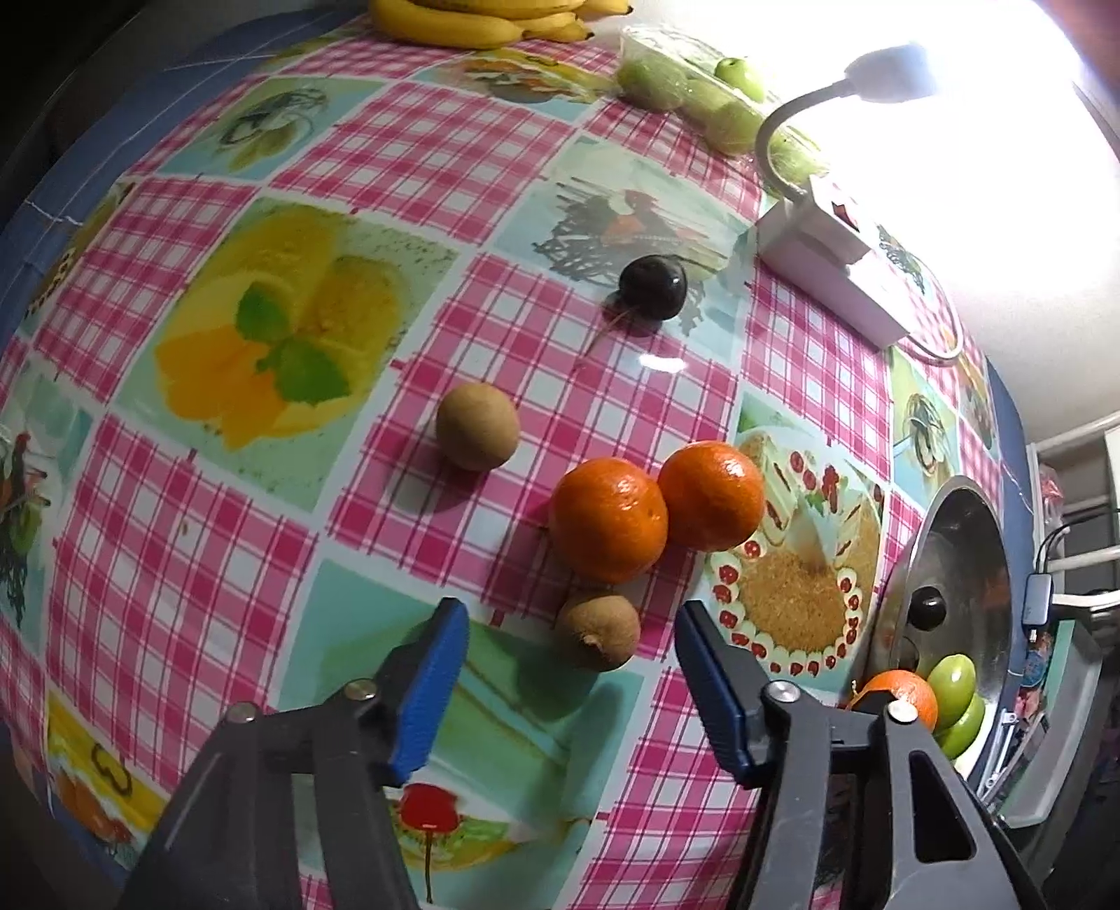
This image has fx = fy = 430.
Identify the white power strip and give its position relative to the camera as x, y, z in cm, using the axes x right, y down, z forward.
(13.4, -13.4, 17.2)
